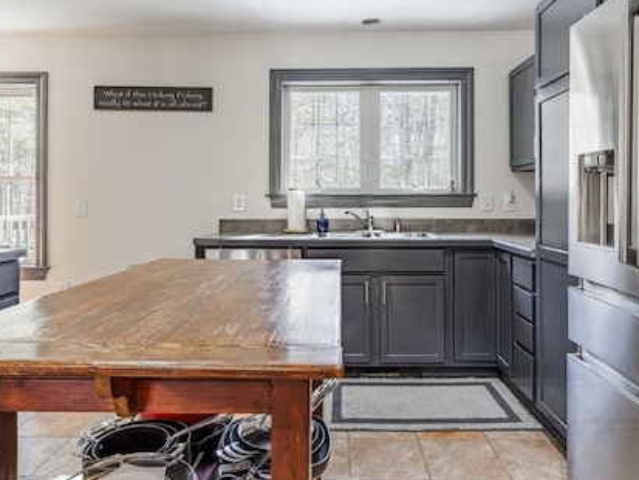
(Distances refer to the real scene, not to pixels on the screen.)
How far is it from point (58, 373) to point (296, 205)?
2.87 meters

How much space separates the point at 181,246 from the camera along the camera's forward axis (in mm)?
3870

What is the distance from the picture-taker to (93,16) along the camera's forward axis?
3.40m

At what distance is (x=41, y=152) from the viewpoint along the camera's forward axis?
12.4 ft

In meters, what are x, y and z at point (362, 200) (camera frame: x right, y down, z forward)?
(0.33, -0.30, 3.76)

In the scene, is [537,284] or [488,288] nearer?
[537,284]

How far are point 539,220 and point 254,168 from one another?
84.6 inches

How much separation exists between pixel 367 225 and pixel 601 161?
2.29 metres

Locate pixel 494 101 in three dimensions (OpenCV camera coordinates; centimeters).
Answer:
(131, -104, 366)

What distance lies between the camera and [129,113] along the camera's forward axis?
3796 millimetres

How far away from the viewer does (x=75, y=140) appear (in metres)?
3.81

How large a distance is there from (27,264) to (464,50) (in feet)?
12.0

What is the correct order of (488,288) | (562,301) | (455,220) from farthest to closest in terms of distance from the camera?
(455,220)
(488,288)
(562,301)

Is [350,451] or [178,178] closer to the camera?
[350,451]

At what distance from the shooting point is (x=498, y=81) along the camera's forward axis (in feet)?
12.0

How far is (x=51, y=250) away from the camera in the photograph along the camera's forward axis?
12.6 ft

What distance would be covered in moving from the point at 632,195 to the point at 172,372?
3.90ft

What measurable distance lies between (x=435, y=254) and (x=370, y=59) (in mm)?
1573

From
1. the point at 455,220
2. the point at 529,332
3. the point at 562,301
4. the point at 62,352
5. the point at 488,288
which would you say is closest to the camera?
the point at 62,352

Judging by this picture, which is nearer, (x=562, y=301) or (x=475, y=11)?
(x=562, y=301)

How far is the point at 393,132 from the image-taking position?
3806 millimetres

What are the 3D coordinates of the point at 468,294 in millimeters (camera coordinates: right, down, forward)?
(942, 340, 3181)

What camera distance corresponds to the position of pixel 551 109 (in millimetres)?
2169
